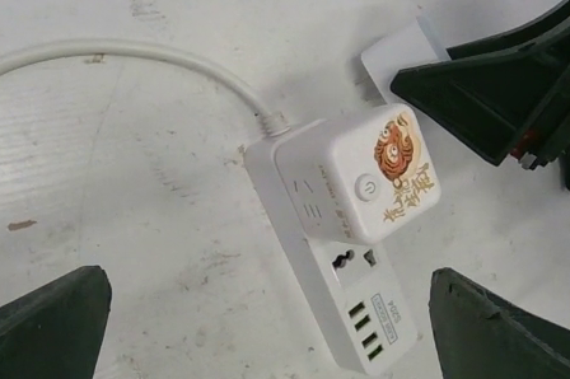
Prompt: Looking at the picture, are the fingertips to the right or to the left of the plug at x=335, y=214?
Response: left

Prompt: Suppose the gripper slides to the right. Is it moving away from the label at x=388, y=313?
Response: no

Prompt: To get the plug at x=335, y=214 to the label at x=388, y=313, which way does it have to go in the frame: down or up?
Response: down

